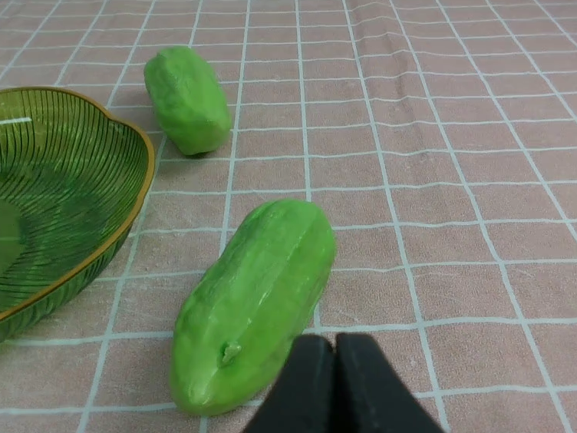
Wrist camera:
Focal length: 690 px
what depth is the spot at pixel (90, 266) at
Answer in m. 0.319
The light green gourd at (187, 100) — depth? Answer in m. 0.435
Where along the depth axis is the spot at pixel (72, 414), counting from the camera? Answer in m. 0.295
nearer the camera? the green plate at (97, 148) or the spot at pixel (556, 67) green plate at (97, 148)
